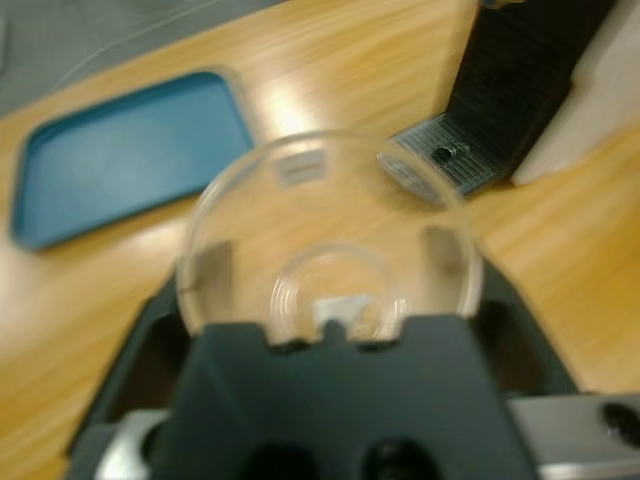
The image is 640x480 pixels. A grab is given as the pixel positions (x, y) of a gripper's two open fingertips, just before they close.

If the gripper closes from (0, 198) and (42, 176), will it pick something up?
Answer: Yes

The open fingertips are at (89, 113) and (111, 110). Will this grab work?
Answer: No

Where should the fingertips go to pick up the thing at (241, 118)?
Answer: [[5, 180], [40, 168]]

